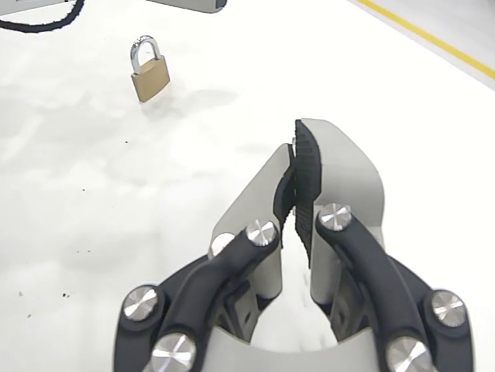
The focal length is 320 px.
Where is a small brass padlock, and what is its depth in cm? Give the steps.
Pixel: (151, 77)
Edges: (133, 72), (165, 61)
Size in pixels = sqrt((165 - 133)^2 + (72 - 61)^2) = 34 px
True size ≈ 3.9 cm
Distance from the camera = focal length * true size / size in pixels = 320 * 3.9 / 34 = 36.7 cm
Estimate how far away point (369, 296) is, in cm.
7.1
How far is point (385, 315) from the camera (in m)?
0.065
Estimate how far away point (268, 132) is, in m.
0.321
